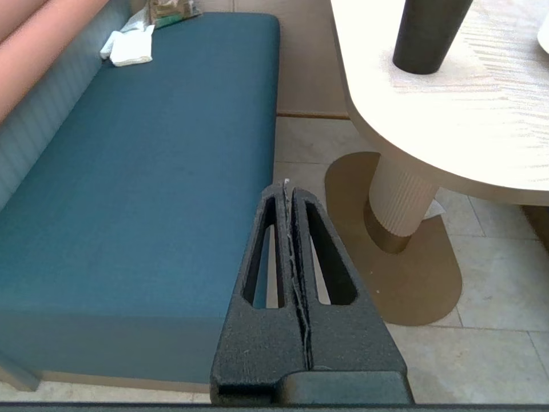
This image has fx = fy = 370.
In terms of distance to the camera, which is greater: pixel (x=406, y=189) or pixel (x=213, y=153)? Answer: pixel (x=406, y=189)
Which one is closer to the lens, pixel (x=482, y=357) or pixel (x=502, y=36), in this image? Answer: pixel (x=502, y=36)
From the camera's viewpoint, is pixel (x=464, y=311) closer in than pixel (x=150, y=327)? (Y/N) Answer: N
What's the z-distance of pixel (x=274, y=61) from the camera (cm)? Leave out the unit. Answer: 110.6
